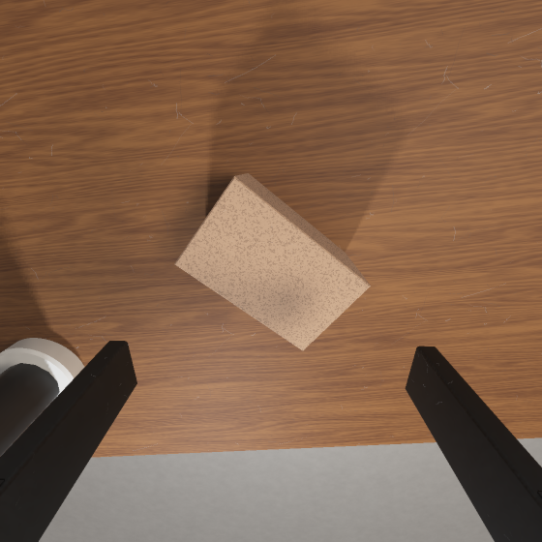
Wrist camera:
Tell me the end-effector-frame translation to the spot at pixel 311,66. A rough figure will do. -> 3 cm to the right, 14 cm up and 14 cm forward in the hand's frame.
What's the distance from the claw tips to the box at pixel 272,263? A rough figure will do. -> I'd put it at 7 cm.
How far must I translate sideways so my jaws align with the spot at pixel 401,217? A rough figure will do. -> I'd say 11 cm to the right.
